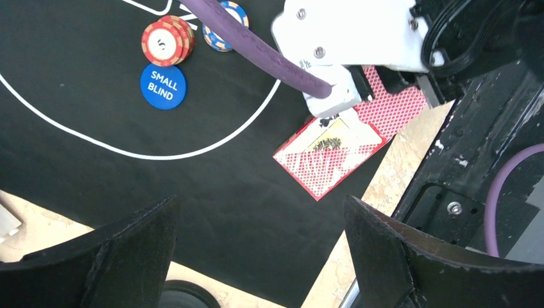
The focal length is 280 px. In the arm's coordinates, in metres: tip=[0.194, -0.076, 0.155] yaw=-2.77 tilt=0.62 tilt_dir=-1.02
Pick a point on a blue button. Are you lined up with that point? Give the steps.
Blue button: at (163, 83)
Going straight down, the gripper lands at: (282, 151)
Gap right in the image ≈ -0.124 m
Gap up in the image ≈ 0.064 m
Image right, in the arm's axes = (cos(yaw), sin(yaw)) = (cos(-2.77), sin(-2.77)) = (-0.932, -0.363)
Image up, in the arm's axes = (-sin(yaw), cos(yaw)) = (0.363, -0.932)
Move = gap right · image right + gap up · image up = -0.124 · (-0.932, -0.363) + 0.064 · (0.363, -0.932) = (0.139, -0.015) m
Target = tip + move = (0.194, -0.076) + (0.139, -0.015) = (0.333, -0.091) m
Length of the move = √(0.139² + (-0.015)²) = 0.140 m
Lined up (within 0.02 m)? 0.140 ≥ 0.02, so no
